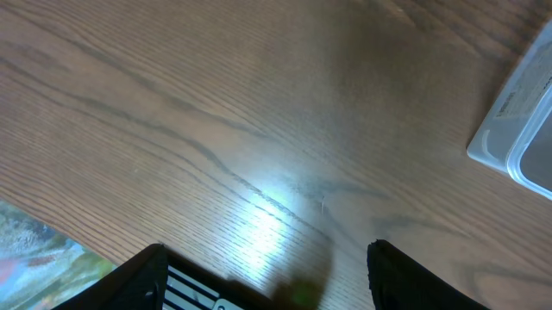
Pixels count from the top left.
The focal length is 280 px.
1. The container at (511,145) sideways from the fingers: how far? Reply in plain English.
The lateral offset of the container from the gripper fingertips is 188 millimetres to the right.
2. From the fingertips, how far forward (along the gripper axis) is the container? Reply in plain English.
The container lies ahead of the gripper tips, along the gripper axis, by 133 millimetres.
